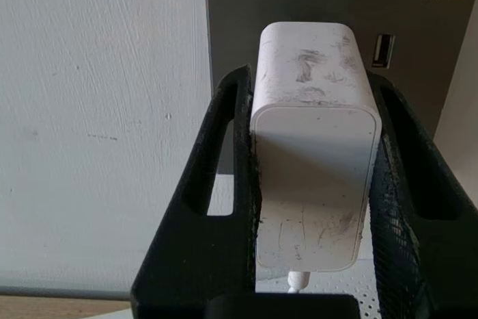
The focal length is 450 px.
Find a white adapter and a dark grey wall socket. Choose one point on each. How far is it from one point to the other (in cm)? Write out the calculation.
White adapter: at (315, 144), depth: about 10.4 cm
Dark grey wall socket: at (418, 20), depth: about 14.9 cm
Gap across the image: about 5.4 cm
Depth gap = 14.9 - 10.4 = 4.5 cm
Total distance = sqrt(gap across the image^2 + depth gap^2) = sqrt(5.4^2 + 4.5^2) = 7.0 cm
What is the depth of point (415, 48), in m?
0.154
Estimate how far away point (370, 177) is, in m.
0.109
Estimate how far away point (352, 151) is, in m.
0.105
